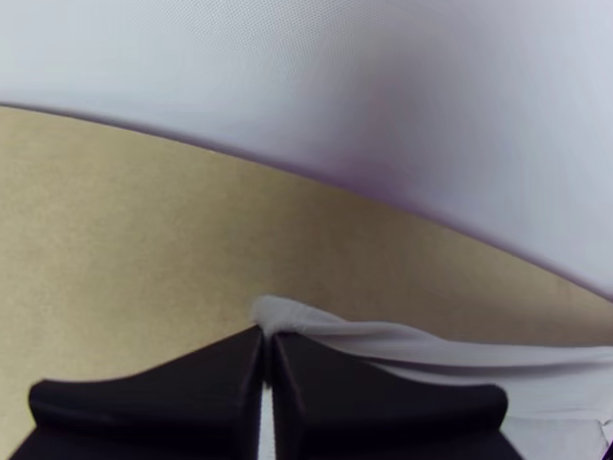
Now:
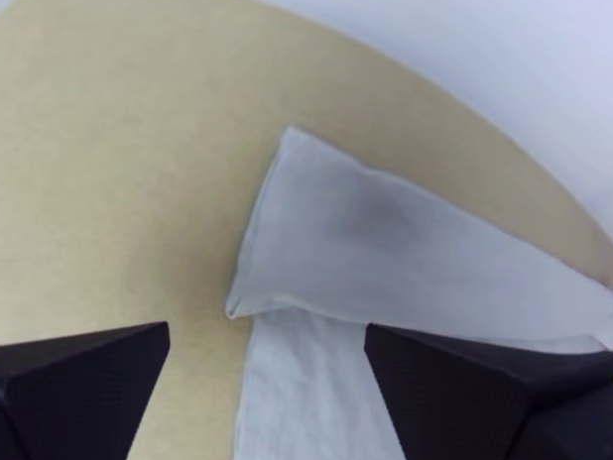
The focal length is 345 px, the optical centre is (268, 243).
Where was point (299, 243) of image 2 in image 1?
out of view
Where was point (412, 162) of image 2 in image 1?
hidden
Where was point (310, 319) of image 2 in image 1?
out of view
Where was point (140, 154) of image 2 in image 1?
out of view
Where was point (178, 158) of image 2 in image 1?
out of view
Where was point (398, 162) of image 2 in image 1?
hidden
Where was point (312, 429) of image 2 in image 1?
out of view
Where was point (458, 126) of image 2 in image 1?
[510, 313]
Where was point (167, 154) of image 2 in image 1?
out of view
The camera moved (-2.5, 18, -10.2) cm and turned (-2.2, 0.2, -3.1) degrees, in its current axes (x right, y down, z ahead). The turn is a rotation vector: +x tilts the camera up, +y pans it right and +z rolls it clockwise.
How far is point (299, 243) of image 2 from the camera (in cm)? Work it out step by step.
Match in image 1: out of view, so can't triangulate
Estimated depth ≈ 20.2 cm
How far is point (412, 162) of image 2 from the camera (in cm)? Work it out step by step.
Match in image 1: hidden, so can't triangulate
Estimated depth ≈ 26.2 cm
